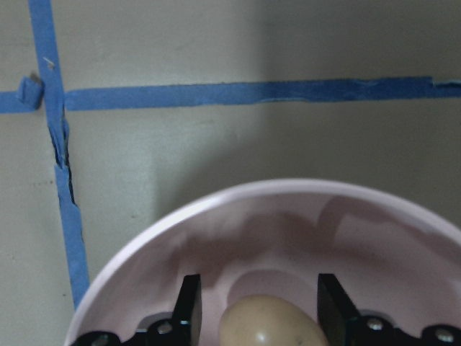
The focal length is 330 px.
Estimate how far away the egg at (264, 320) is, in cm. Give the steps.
Real size ≈ 4.2 cm
Edges: (220, 320), (313, 320)
Size in the image = 313 − 220 = 93 px
Distance = focal length × real size ÷ size in the image = 330 × 4.2 ÷ 93 = 14.9 cm
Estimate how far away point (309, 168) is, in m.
0.163
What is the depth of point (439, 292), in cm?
17.1
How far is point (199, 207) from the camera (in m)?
0.163
